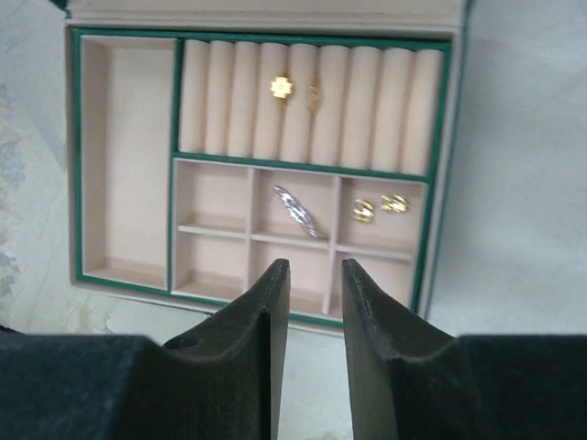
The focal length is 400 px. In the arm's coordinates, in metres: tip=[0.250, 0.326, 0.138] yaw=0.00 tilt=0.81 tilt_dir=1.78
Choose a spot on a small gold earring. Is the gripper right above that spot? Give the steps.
Small gold earring: at (364, 206)
Where the gripper would land: (347, 237)
Error right in the image: about 0.010 m
Error up in the image: about 0.018 m
Image right, in the arm's axes = (cos(yaw), sin(yaw)) = (cos(0.00), sin(0.00)) = (1.000, 0.000)
Image up, in the arm's axes = (-sin(yaw), cos(yaw)) = (0.000, 1.000)
Move = error right * image right + error up * image up = 0.010 * (1.000, 0.000) + 0.018 * (0.000, 1.000) = (0.010, 0.018) m
New position = tip + move = (0.250, 0.326) + (0.010, 0.018) = (0.260, 0.344) m
Distance to move = sqrt(0.010^2 + 0.018^2) = 0.021 m
Lined up (within 0.02 m)? 0.021 >= 0.02, so no
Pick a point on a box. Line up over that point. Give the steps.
Box: at (253, 103)
Where the gripper would land: (347, 237)
Error right in the image: about -0.050 m
Error up in the image: about 0.075 m
Image right, in the arm's axes = (cos(yaw), sin(yaw)) = (cos(0.00), sin(0.00)) = (1.000, 0.000)
Image up, in the arm's axes = (-sin(yaw), cos(yaw)) = (0.000, 1.000)
Move = error right * image right + error up * image up = -0.050 * (1.000, 0.000) + 0.075 * (0.000, 1.000) = (-0.050, 0.075) m
New position = tip + move = (0.250, 0.326) + (-0.050, 0.075) = (0.200, 0.401) m
Distance to move = sqrt((-0.050)^2 + 0.075^2) = 0.090 m
Lined up already (within 0.02 m)? 0.090 >= 0.02, so no
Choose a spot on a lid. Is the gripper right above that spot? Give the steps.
Lid: at (445, 20)
Where the gripper would land: (347, 237)
Error right in the image: about 0.050 m
Error up in the image: about 0.109 m
Image right, in the arm's axes = (cos(yaw), sin(yaw)) = (cos(0.00), sin(0.00)) = (1.000, 0.000)
Image up, in the arm's axes = (-sin(yaw), cos(yaw)) = (0.000, 1.000)
Move = error right * image right + error up * image up = 0.050 * (1.000, 0.000) + 0.109 * (0.000, 1.000) = (0.050, 0.109) m
New position = tip + move = (0.250, 0.326) + (0.050, 0.109) = (0.300, 0.435) m
Distance to move = sqrt(0.050^2 + 0.109^2) = 0.120 m
Lined up (within 0.02 m)? 0.120 >= 0.02, so no
